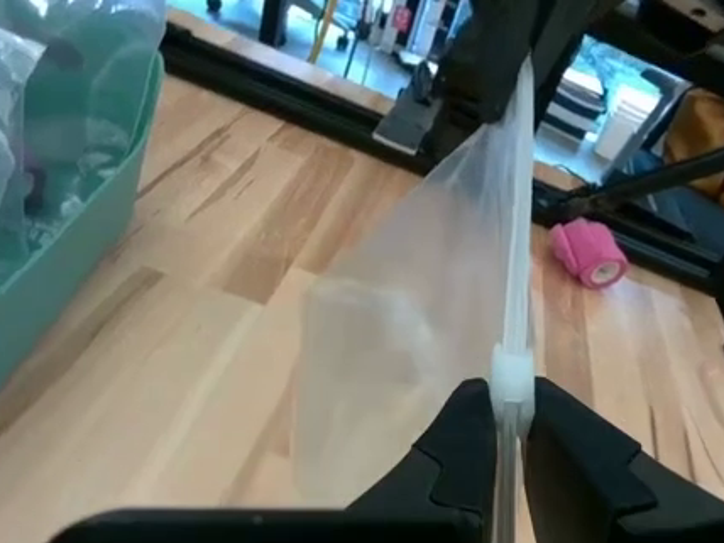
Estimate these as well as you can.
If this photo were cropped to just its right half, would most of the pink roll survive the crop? Yes
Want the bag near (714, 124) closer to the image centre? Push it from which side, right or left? Right
